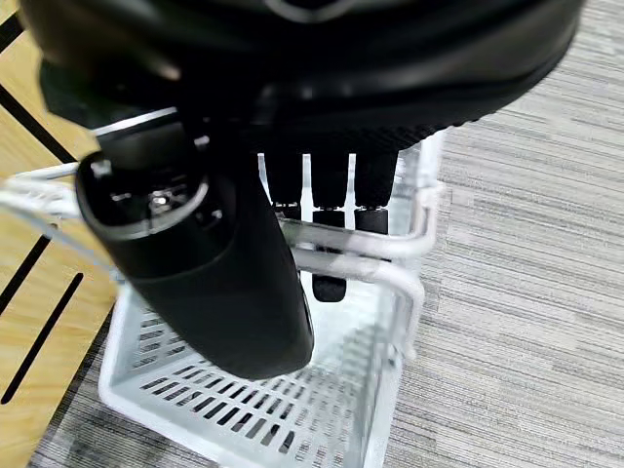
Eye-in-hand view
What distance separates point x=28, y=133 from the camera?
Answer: 331 mm
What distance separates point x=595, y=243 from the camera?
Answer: 648 mm
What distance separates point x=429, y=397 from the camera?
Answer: 537 mm
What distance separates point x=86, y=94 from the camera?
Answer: 46 mm
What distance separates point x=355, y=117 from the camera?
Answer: 55 mm
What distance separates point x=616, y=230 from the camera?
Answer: 657 mm
